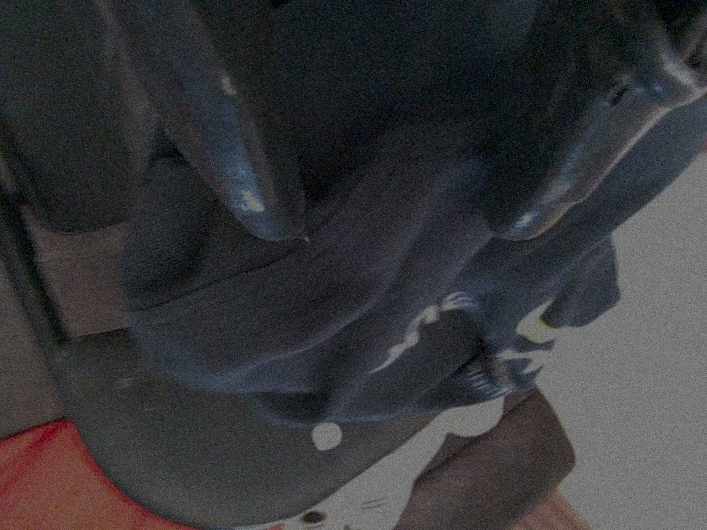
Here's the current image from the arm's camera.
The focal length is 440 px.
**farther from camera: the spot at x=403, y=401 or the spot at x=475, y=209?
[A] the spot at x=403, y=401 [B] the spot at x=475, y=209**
A

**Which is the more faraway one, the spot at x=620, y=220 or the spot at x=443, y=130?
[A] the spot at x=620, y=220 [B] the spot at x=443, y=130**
A

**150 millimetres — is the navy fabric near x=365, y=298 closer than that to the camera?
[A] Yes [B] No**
A

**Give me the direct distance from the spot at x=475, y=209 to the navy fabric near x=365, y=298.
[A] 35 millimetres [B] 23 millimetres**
A

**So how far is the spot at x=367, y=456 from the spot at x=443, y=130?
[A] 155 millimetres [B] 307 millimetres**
B

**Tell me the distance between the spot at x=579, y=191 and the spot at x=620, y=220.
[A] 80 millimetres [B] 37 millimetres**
A

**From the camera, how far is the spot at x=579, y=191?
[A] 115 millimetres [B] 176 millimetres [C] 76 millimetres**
C

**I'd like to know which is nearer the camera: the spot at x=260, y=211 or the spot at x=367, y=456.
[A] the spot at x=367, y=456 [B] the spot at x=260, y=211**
B

